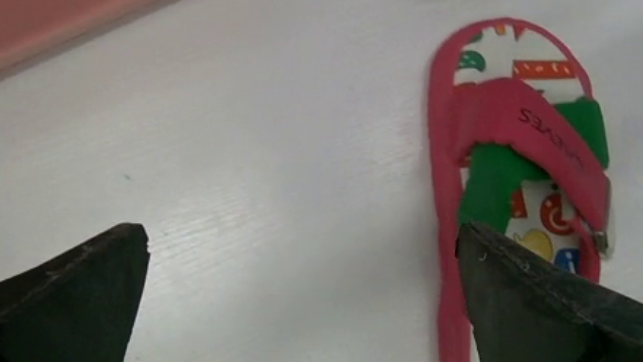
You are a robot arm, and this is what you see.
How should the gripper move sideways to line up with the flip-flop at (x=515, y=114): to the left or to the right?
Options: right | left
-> right
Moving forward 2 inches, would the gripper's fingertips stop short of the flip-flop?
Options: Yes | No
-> Yes
